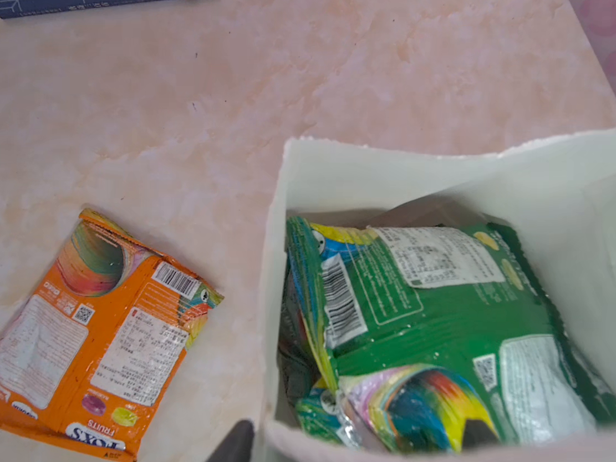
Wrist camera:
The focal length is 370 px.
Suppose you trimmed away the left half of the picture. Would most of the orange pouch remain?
No.

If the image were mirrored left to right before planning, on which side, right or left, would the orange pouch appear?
Right.

